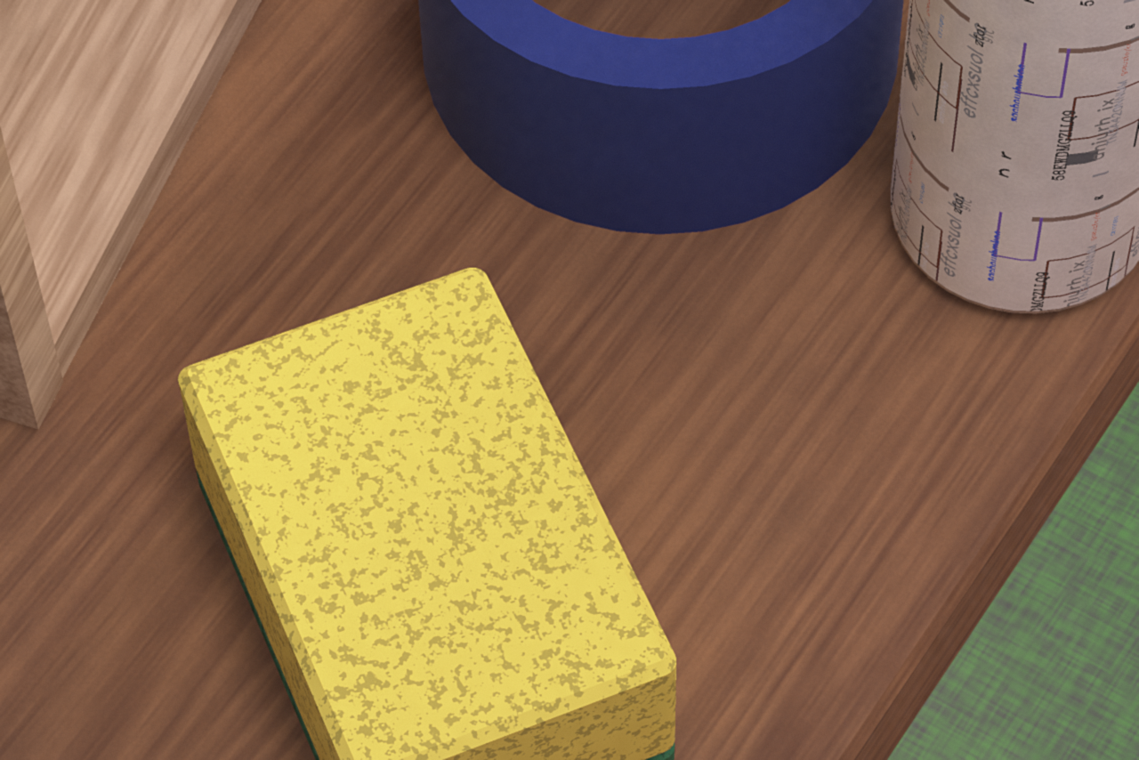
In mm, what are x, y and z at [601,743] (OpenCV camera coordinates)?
(6, 65, 636)

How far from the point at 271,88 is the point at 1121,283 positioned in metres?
0.180

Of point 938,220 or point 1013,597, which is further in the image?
point 1013,597

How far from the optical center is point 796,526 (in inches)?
26.94

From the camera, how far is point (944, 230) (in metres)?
0.694

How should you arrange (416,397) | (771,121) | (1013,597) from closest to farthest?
1. (416,397)
2. (771,121)
3. (1013,597)

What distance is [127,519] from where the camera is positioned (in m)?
0.688

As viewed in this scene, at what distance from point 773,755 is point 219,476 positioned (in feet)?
0.375

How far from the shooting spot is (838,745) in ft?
2.160

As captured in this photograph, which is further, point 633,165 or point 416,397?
point 633,165

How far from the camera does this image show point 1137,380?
732 millimetres

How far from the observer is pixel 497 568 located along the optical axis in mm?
635

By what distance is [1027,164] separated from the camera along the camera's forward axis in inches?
26.18

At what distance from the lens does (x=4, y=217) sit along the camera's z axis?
64.9cm

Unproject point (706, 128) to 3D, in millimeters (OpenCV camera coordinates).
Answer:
(27, -49, 694)

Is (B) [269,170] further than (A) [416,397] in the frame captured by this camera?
Yes

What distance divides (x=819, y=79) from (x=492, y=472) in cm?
11.0

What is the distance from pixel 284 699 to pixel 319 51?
6.06 inches

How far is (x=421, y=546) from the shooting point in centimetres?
63.8

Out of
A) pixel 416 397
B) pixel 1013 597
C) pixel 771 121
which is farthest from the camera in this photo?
pixel 1013 597

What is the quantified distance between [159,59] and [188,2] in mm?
16

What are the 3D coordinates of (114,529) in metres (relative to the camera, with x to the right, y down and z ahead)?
(-0.088, 0.029, 0.686)

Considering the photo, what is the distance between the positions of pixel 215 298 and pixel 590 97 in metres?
0.089
